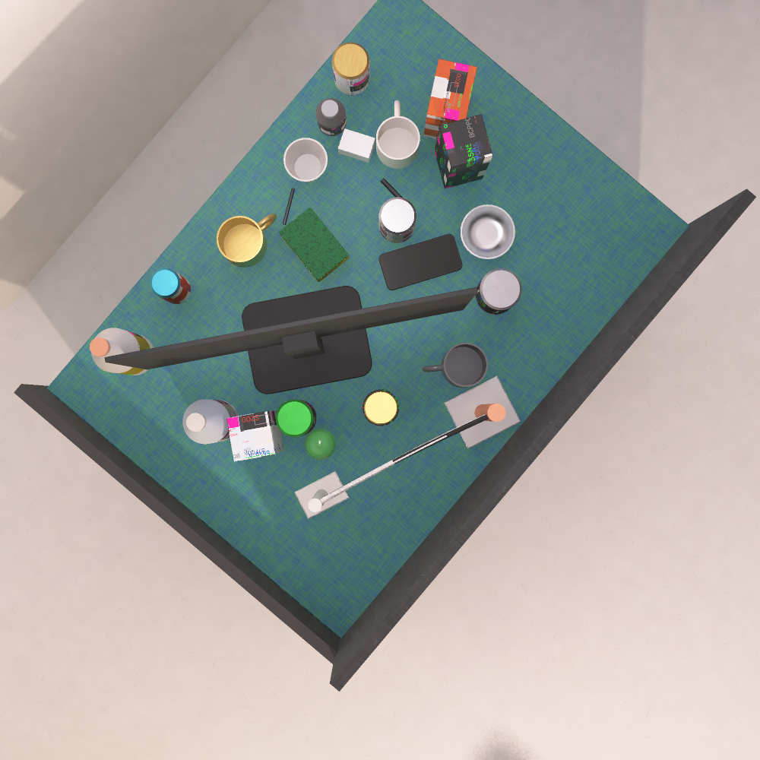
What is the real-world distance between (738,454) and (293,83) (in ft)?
4.390

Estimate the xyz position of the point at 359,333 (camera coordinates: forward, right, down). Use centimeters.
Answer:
(238.1, -3.8, -8.6)

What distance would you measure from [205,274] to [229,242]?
0.242 feet

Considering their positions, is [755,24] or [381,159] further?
[755,24]

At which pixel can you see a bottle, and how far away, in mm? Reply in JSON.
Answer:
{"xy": [116, 346], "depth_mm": 2153}

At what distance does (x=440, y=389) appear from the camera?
7.837ft

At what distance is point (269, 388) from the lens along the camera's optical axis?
2379mm

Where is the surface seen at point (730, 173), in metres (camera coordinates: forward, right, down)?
(3.014, 0.812, -0.478)

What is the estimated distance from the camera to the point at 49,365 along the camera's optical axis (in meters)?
3.003

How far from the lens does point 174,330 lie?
239.1 centimetres

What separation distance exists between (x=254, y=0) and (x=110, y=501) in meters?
1.184

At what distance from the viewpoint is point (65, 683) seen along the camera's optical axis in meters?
2.986

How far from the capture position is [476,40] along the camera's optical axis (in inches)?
118.95

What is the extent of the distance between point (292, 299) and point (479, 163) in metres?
0.427

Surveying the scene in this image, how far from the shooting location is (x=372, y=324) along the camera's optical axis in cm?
224.7

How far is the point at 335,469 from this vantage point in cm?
238.5

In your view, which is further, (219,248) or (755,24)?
(755,24)

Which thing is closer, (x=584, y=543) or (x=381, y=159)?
(x=381, y=159)

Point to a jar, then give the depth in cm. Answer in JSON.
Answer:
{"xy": [381, 407], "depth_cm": 223.4}
